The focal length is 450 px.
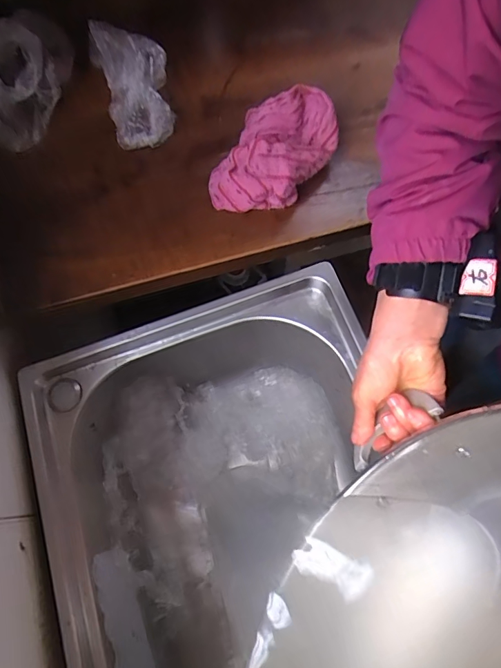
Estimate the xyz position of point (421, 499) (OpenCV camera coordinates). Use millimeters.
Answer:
(142, 137, 371)

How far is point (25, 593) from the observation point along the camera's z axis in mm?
406

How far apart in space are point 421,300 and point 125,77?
0.41 metres

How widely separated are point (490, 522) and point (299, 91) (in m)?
0.45

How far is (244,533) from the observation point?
24.54 inches

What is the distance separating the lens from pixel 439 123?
323mm

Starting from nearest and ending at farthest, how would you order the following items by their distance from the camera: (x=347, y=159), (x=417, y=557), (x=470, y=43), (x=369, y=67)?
(x=470, y=43), (x=417, y=557), (x=347, y=159), (x=369, y=67)

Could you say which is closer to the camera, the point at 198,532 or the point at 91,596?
the point at 91,596

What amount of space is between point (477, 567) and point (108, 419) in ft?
1.36

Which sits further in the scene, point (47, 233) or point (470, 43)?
point (47, 233)

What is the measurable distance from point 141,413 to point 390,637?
372 mm

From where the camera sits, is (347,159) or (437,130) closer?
(437,130)

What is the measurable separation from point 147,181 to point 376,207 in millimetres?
266

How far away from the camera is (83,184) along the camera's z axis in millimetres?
502

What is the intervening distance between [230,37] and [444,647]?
80.8cm

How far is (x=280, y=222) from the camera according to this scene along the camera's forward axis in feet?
1.65

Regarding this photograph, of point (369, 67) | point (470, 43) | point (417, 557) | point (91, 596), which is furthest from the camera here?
point (369, 67)

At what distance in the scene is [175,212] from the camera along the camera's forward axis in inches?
20.06

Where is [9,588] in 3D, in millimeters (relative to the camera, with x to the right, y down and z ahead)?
(-209, 221, 388)

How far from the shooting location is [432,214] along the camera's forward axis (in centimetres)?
33.2

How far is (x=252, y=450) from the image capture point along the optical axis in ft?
2.14

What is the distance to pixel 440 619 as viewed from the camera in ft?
1.14

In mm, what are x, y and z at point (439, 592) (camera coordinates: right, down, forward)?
(149, 204, 353)
